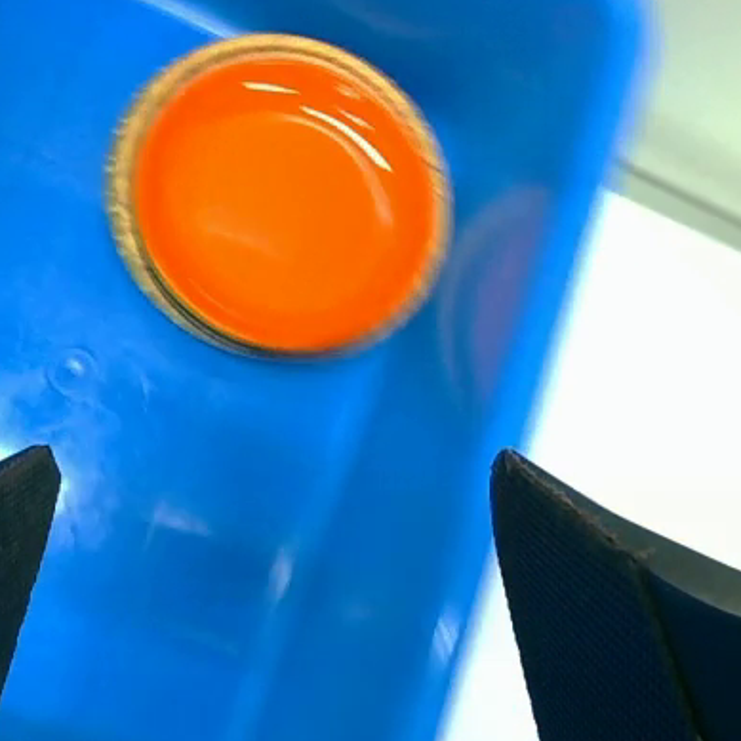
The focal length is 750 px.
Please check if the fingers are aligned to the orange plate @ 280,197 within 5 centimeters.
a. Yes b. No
b. No
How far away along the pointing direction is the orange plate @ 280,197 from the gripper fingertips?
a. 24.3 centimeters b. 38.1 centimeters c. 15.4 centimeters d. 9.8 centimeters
a. 24.3 centimeters
